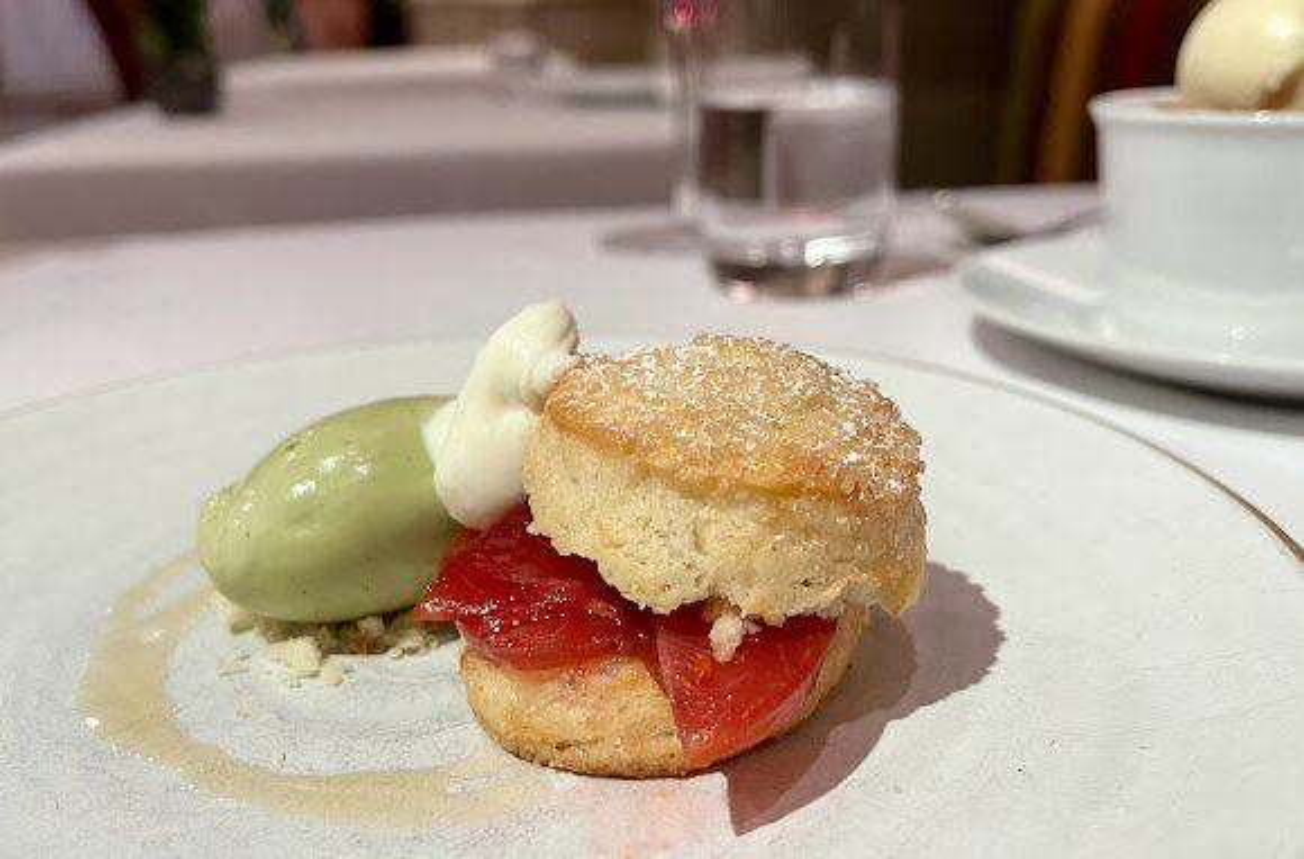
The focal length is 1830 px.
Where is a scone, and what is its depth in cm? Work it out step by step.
Pixel: (684, 556)
Endpoints: (477, 713), (886, 399)
Apparent size = √((886 − 477)² + (713 − 399)²) = 516 px
Actual size ≈ 7.9 cm
Distance = focal length × actual size / apparent size = 1830 × 7.9 / 516 = 28.0 cm
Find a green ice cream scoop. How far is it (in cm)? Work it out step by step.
Pixel: (331, 518)
Endpoints: (216, 588), (448, 399)
Apparent size = √((448 − 216)² + (588 − 399)²) = 299 px
Actual size ≈ 5.3 cm
Distance = focal length × actual size / apparent size = 1830 × 5.3 / 299 = 32.4 cm
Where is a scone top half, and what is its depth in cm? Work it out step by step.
Pixel: (731, 480)
Endpoints: (529, 444), (920, 520)
Apparent size = √((920 − 529)² + (520 − 444)²) = 398 px
Actual size ≈ 6.0 cm
Distance = focal length × actual size / apparent size = 1830 × 6.0 / 398 = 27.6 cm
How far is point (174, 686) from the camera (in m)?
0.302
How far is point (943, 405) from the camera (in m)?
0.366
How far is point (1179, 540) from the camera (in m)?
0.299
